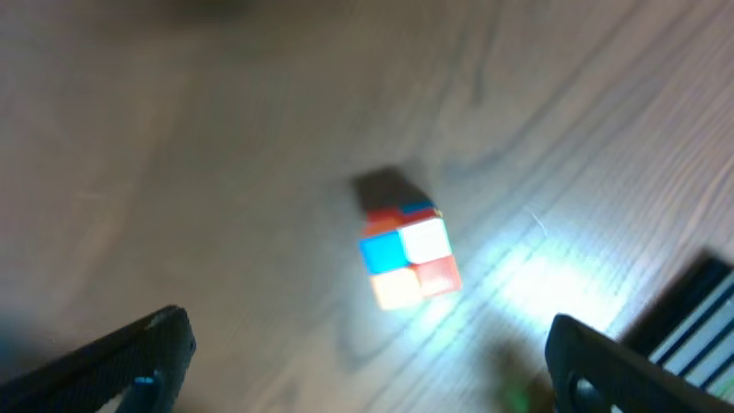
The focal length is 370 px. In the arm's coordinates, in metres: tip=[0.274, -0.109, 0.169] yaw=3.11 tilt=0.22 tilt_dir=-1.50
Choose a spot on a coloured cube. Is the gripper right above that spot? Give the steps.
Coloured cube: pixel (404, 244)
Where the gripper would land: (370, 202)
Error right in the image ≈ 0.022 m
Error up in the image ≈ -0.016 m
Image right, in the arm's axes = (cos(yaw), sin(yaw)) = (cos(3.11), sin(3.11)) = (-1.000, 0.032)
Image up, in the arm's axes = (-sin(yaw), cos(yaw)) = (-0.032, -1.000)
Move = error right · image right + error up · image up = 0.022 · (-1.000, 0.032) + (-0.016) · (-0.032, -1.000) = (-0.021, 0.017) m
New position = tip + move = (0.274, -0.109) + (-0.021, 0.017) = (0.253, -0.092) m
Distance to move = √((-0.021)² + 0.017²) = 0.027 m
Lined up (within 0.02 m)? 0.027 ≥ 0.02, so no
